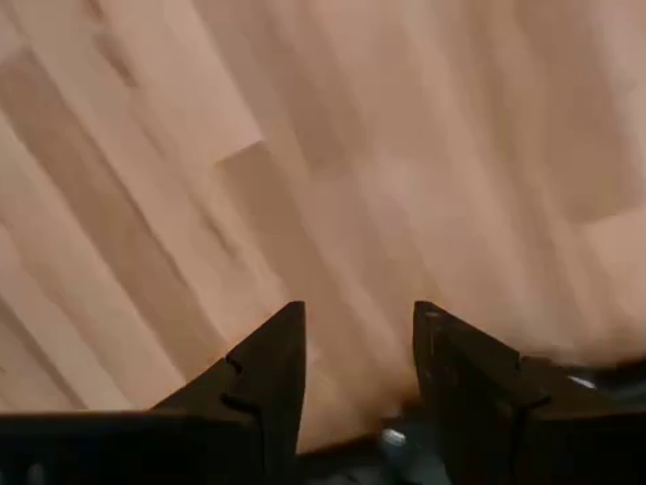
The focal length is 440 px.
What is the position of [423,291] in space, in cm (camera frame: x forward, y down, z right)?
(25.0, 2.8, 5.7)

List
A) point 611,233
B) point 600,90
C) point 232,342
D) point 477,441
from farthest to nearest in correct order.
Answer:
point 232,342
point 611,233
point 600,90
point 477,441

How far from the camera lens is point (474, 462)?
0.072 metres

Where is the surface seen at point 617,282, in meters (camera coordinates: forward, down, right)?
(0.232, 0.021, 0.157)

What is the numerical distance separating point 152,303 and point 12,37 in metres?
0.168

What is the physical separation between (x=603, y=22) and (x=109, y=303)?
312 millimetres

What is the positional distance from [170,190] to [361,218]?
11.1 centimetres

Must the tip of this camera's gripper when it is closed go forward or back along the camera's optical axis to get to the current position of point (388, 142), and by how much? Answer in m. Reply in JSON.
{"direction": "forward", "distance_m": 0.115}

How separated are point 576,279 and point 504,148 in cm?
8.3

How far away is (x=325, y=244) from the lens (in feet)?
0.815

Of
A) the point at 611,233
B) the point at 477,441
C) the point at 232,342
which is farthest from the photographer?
the point at 232,342

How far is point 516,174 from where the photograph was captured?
221 mm

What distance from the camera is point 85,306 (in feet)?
0.944

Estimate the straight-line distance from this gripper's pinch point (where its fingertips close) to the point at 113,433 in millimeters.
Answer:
79

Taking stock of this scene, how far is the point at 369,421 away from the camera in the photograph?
28.7cm

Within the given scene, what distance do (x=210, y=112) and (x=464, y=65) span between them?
130mm

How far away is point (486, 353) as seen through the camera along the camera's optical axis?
0.249 ft

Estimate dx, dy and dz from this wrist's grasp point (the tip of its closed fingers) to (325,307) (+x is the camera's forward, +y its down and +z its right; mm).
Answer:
(154, 20, -9)

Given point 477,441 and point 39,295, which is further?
point 39,295

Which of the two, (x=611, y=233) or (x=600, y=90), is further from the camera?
(x=611, y=233)

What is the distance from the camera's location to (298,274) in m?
0.258

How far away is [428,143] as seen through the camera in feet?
0.727

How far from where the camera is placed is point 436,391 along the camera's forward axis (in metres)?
0.088

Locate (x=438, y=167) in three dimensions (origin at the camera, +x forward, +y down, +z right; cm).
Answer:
(22.5, -3.8, 5.9)

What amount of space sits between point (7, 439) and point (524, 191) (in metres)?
0.232

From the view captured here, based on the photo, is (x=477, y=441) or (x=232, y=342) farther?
(x=232, y=342)

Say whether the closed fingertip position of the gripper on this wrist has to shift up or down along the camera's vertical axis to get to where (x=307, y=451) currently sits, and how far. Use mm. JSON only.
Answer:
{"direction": "down", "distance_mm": 128}
